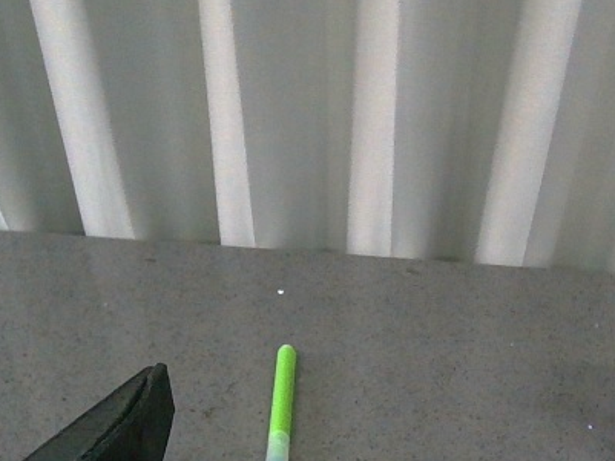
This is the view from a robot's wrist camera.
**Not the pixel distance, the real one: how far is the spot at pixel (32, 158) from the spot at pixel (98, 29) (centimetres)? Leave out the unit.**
19.6

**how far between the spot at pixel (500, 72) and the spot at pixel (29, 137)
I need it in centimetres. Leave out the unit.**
50.9

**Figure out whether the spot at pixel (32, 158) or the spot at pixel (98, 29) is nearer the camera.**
spot at pixel (98, 29)

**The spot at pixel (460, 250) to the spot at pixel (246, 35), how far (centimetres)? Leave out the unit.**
33.5

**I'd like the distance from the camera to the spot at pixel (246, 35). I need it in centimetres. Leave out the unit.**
57.0

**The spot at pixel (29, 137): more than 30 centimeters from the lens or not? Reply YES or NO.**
YES

